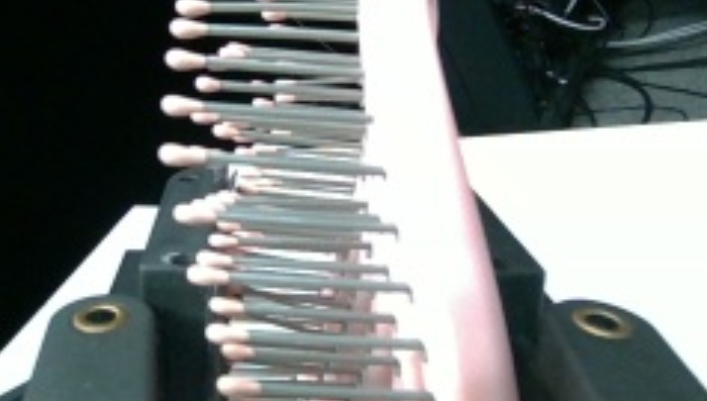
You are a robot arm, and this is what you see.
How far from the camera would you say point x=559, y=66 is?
1.384 metres
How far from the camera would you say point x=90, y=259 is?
0.528 metres
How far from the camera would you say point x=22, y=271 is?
0.967 metres
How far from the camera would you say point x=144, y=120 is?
1.117 metres
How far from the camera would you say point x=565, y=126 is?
1.374 metres
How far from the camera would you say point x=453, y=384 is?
0.066 metres
